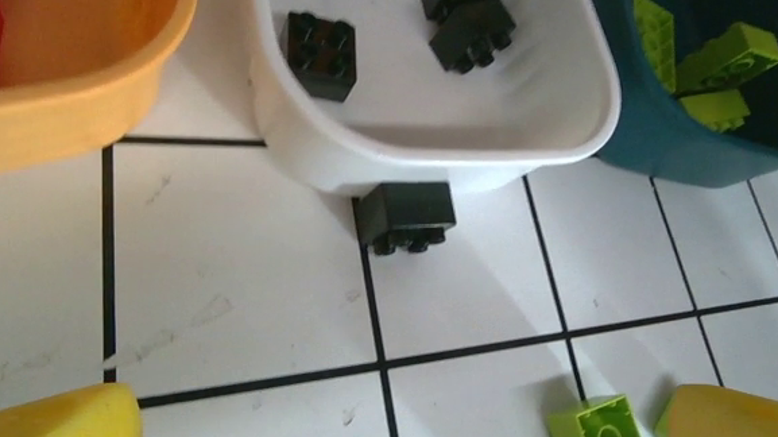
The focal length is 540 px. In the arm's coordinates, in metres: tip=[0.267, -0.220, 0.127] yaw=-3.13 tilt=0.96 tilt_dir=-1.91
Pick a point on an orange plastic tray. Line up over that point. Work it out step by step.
Orange plastic tray: pixel (89, 43)
Going straight down, the gripper lands at: (258, 430)
Error right in the picture ≈ -0.083 m
Error up in the picture ≈ 0.143 m
Picture right, in the arm's axes = (cos(yaw), sin(yaw)) = (cos(-3.13), sin(-3.13)) = (-1.000, -0.012)
Picture up, in the arm's axes = (-sin(yaw), cos(yaw)) = (0.012, -1.000)
Move = error right × picture right + error up × picture up = -0.083 × (-1.000, -0.012) + 0.143 × (0.012, -1.000) = (0.085, -0.142) m
Target = tip + move = (0.267, -0.220) + (0.085, -0.142) = (0.352, -0.362) m
Length of the move = √(0.085² + (-0.142)²) = 0.165 m
Lined up to begin with (within 0.02 m)? 0.165 ≥ 0.02, so no
